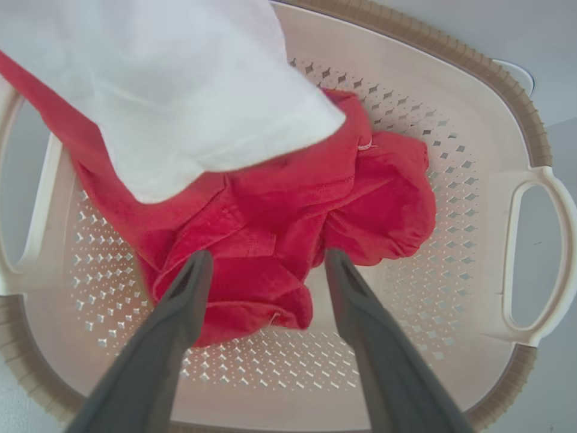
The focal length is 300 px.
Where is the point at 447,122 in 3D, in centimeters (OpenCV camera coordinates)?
(10.5, -6.2, 19.7)

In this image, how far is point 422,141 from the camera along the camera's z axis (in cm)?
21.2

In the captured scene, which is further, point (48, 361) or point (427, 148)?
point (427, 148)

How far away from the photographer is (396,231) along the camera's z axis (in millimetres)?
202

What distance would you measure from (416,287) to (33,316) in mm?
251

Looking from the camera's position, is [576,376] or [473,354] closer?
[473,354]

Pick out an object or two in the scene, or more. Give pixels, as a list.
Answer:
- red clothes (268,229)

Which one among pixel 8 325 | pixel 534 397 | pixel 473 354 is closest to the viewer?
pixel 8 325

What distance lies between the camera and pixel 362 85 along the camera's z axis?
0.185 m

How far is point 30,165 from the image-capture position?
0.232 meters

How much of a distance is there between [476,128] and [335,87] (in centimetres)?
9.2

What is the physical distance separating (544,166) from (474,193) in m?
0.043

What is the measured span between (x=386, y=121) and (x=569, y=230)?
0.391 feet

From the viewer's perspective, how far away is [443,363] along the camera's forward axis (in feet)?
0.635

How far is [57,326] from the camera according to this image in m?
0.159

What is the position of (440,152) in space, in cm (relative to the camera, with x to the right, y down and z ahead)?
(10.8, -4.6, 21.3)

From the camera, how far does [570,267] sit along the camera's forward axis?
0.149 metres

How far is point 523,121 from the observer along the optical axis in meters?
0.166
